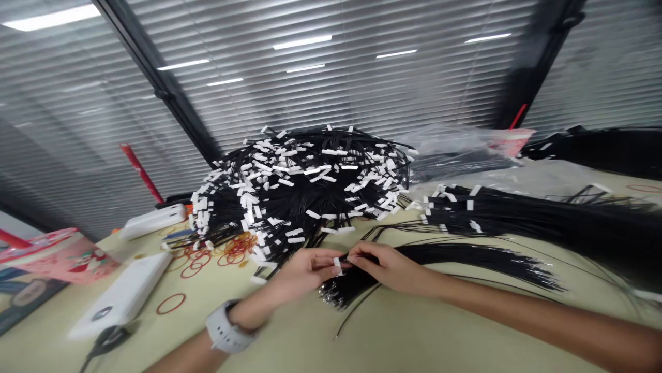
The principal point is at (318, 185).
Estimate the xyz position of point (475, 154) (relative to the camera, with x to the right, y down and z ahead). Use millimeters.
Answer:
(457, -119, 474)

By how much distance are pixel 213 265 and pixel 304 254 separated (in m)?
0.227

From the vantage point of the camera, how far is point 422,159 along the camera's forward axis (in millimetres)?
498

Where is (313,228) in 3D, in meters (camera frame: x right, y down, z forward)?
(-0.009, 0.117, 0.337)

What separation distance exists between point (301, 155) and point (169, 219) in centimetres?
49.6

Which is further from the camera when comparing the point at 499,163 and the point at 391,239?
the point at 499,163

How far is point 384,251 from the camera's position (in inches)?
8.93

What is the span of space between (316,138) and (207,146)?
41.3 centimetres

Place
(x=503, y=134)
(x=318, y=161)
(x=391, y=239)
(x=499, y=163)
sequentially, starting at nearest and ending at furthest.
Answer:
(x=391, y=239)
(x=318, y=161)
(x=499, y=163)
(x=503, y=134)

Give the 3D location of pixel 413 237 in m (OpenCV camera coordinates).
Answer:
(0.180, 0.131, 0.308)

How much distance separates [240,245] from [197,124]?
523 mm

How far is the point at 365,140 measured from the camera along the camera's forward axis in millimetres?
389

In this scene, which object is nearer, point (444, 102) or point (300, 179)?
point (300, 179)

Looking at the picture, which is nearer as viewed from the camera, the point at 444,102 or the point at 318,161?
the point at 318,161

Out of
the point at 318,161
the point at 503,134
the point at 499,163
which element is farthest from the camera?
the point at 503,134

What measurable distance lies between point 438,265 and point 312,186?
28.0 centimetres

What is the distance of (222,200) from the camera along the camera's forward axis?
447mm

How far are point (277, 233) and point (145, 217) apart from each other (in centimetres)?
50.0

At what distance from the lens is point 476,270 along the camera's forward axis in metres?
0.236

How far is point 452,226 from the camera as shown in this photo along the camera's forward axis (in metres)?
0.315

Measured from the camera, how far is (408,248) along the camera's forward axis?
0.287 meters

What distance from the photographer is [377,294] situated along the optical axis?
0.755ft

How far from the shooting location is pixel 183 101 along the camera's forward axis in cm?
50.3
